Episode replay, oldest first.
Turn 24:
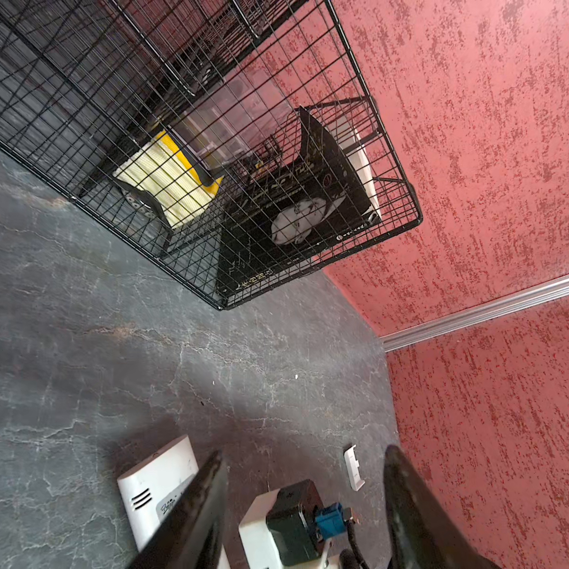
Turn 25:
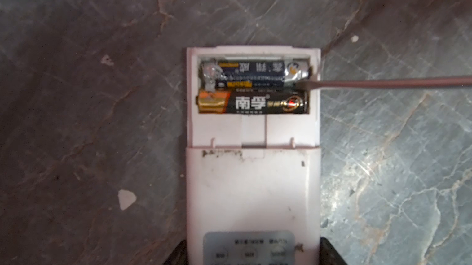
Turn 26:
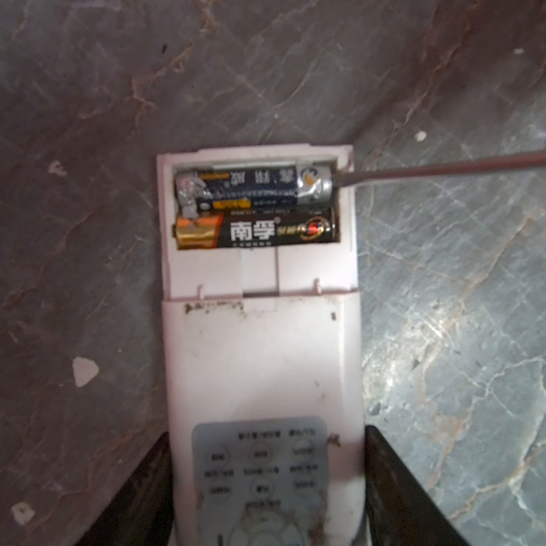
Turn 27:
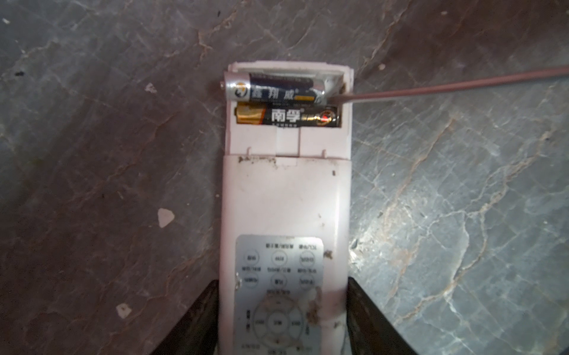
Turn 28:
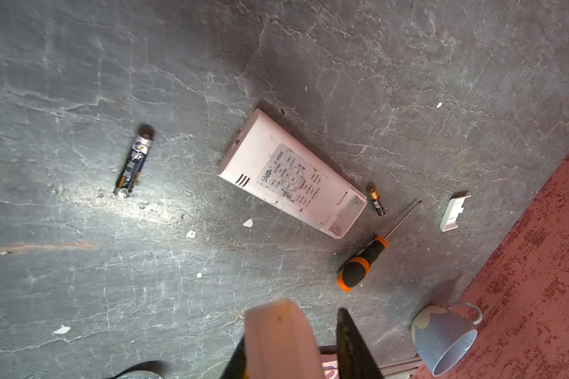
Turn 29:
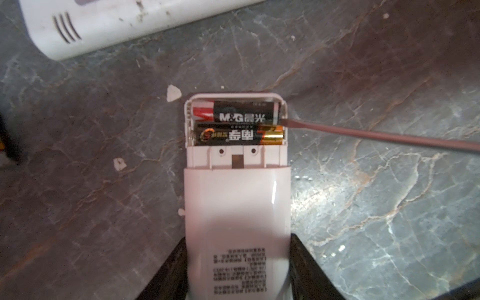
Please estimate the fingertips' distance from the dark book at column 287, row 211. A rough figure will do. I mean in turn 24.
The fingertips are 318 millimetres from the dark book at column 287, row 211.
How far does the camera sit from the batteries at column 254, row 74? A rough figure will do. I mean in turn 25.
Depth: 84 millimetres.
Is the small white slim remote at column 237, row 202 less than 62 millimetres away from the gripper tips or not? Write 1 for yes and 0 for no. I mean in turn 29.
1
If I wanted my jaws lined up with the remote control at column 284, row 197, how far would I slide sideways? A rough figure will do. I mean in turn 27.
It's 2 millimetres to the right.
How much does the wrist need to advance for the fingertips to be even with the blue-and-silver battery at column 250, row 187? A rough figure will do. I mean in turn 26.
About 22 millimetres, forward only.
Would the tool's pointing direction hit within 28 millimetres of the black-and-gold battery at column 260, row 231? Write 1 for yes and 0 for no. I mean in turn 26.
0
